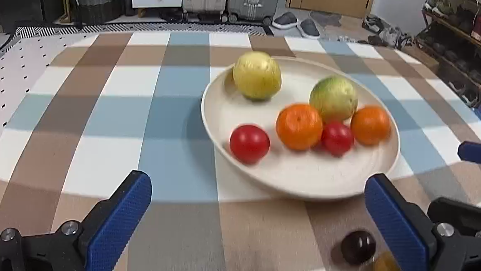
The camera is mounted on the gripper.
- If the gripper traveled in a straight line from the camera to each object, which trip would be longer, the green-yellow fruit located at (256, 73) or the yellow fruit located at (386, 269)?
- The green-yellow fruit
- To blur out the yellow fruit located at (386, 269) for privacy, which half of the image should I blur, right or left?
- Right
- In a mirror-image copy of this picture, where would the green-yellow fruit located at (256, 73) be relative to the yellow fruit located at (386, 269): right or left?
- Right
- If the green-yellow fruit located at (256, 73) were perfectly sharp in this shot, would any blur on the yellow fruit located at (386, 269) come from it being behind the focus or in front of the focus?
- In front of the focus
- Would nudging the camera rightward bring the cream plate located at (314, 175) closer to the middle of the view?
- Yes
